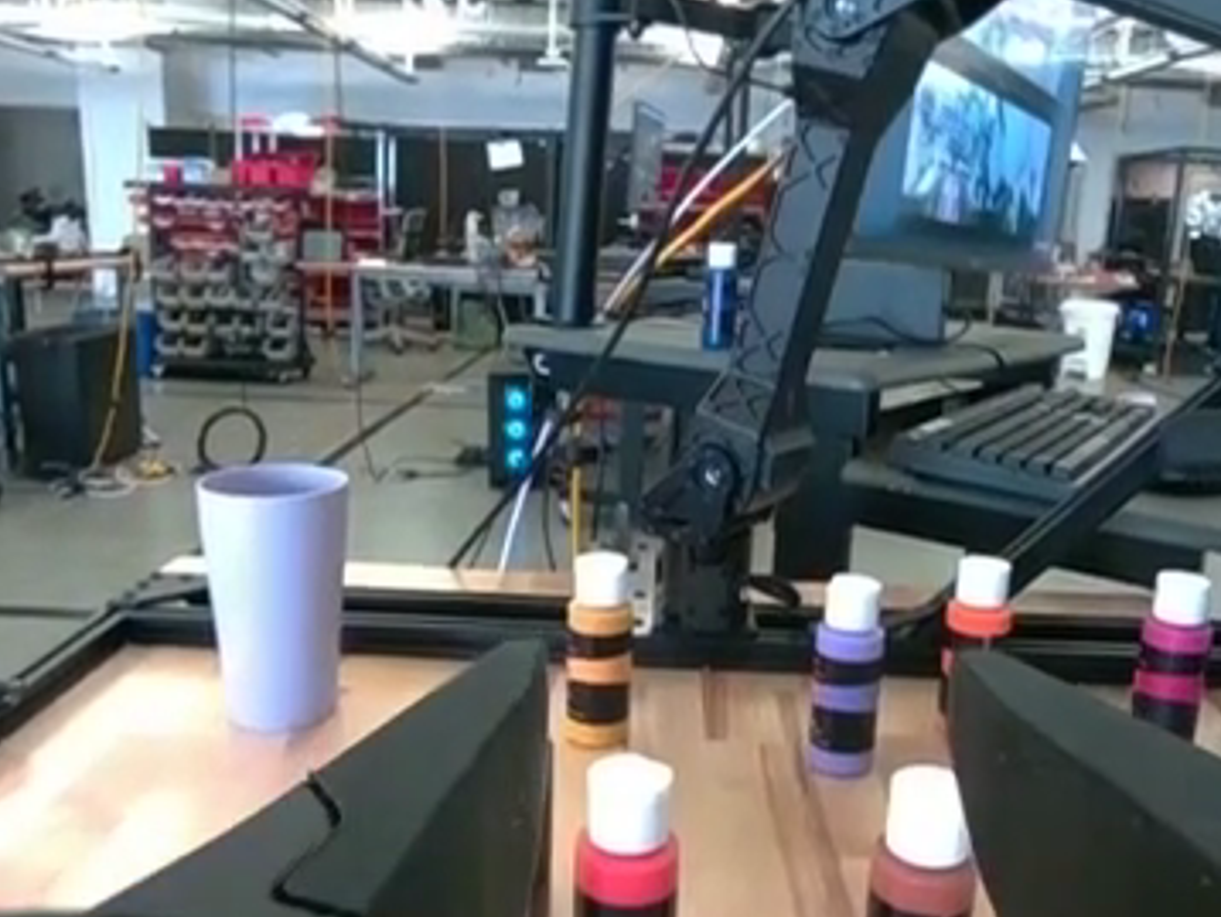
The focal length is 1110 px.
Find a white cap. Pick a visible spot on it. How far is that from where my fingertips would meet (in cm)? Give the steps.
Where the fingertips would meet: at (753, 691), depth ≈ 11.0 cm
White cap: at (629, 778), depth ≈ 34.7 cm
Ahead = object depth - fingertip depth = 34.7 - 11.0 = 23.7 cm
Right of the fingertips ≈ -1.7 cm
Down from the fingertips ≈ 6.9 cm
Distance = √(ahead² + right² + down²) = √(23.7² + (-1.7)² + 6.9²) = 24.7 cm
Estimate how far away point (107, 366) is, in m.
4.243
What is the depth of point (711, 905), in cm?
45.1
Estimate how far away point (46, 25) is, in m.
4.953
